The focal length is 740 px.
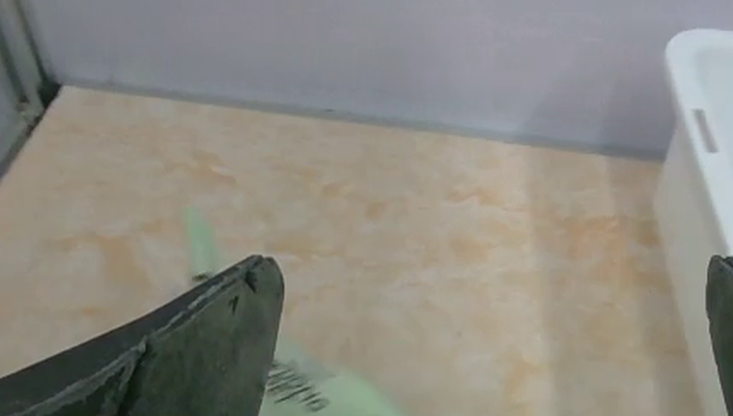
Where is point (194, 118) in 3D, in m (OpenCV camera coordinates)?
(-0.132, -0.071, 0.609)

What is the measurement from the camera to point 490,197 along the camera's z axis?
22.18 inches

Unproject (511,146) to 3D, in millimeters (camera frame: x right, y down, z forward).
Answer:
(120, -51, 600)

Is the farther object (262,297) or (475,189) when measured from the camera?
(475,189)

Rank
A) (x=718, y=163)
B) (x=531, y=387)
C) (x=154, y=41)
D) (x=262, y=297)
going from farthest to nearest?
(x=154, y=41) > (x=531, y=387) > (x=718, y=163) > (x=262, y=297)

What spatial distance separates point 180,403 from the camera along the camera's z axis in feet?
0.36

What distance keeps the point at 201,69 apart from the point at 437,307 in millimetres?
287

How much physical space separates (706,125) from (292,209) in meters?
0.29

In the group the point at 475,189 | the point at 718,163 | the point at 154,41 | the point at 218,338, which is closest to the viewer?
the point at 218,338

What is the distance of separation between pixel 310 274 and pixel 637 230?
0.25 meters

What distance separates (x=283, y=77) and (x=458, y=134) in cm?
15.2

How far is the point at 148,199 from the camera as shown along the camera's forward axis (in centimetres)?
55.4

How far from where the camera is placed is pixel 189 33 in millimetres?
605

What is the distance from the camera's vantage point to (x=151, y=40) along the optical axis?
616 millimetres

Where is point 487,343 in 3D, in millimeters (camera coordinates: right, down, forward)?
(79, 88, 479)

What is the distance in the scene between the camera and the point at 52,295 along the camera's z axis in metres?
0.50

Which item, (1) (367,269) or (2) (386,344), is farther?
(1) (367,269)

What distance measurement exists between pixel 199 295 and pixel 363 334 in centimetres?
36.5

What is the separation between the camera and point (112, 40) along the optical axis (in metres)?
0.62

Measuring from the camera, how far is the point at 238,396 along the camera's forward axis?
5.17 inches

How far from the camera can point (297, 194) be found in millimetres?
561

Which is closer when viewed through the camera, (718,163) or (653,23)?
(718,163)

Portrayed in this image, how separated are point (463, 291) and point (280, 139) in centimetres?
19.6
